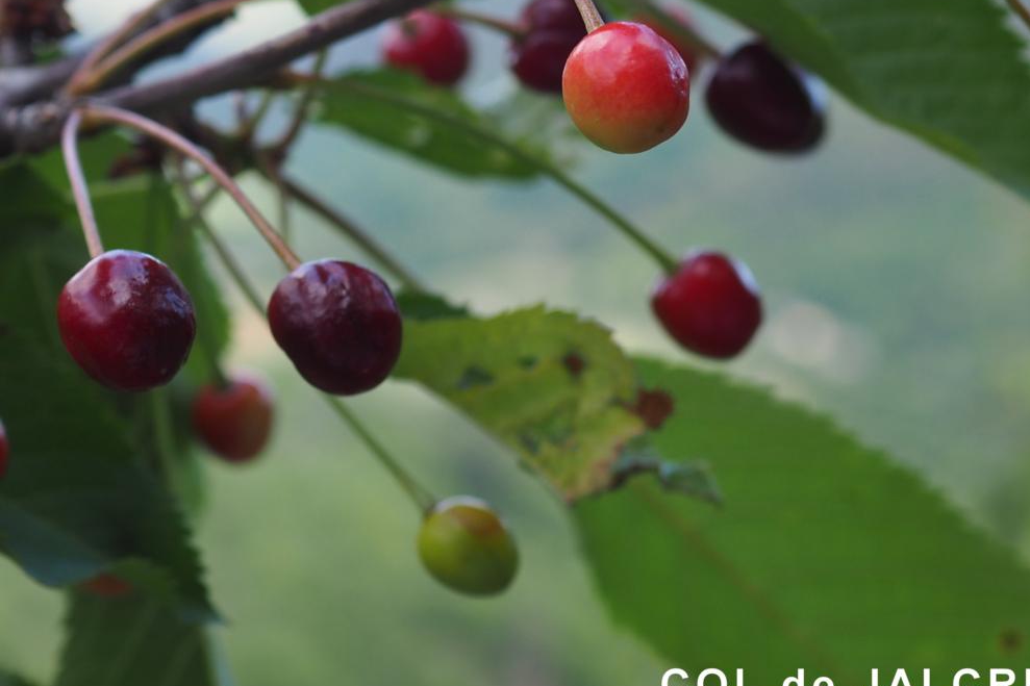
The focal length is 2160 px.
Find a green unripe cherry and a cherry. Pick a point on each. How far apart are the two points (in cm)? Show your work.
Green unripe cherry: at (467, 547), depth ≈ 21.8 cm
Cherry: at (127, 321), depth ≈ 17.3 cm
Offset in the image plane ≈ 3.3 cm
Depth offset = 21.8 - 17.3 = 4.5 cm
Distance = √(offset in the image plane² + depth offset²) = √(3.3² + 4.5²) = 5.6 cm
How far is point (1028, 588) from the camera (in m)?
0.259
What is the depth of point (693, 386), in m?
0.263
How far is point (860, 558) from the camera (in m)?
0.263
